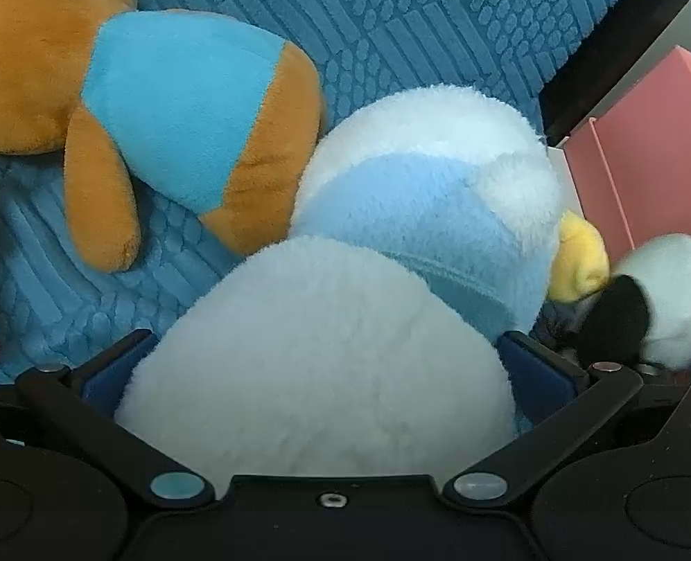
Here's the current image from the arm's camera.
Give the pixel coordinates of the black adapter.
I can't answer that: there isn't a black adapter in the photo.
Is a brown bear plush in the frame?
Yes.
